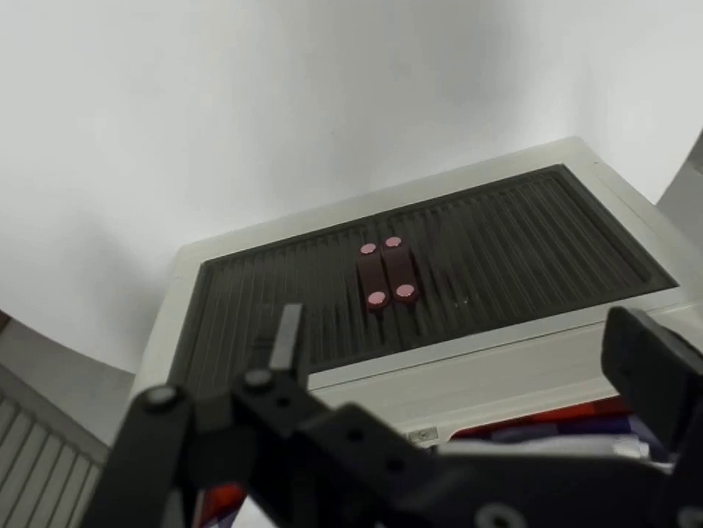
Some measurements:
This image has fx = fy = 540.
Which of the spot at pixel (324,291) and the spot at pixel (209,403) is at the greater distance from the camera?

The spot at pixel (324,291).

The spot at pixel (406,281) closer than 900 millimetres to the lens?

Yes.

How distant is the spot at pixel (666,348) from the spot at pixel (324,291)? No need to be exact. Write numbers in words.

Three hundred fifty-nine millimetres.

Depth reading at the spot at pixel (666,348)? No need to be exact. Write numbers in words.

One hundred thirty-three millimetres.

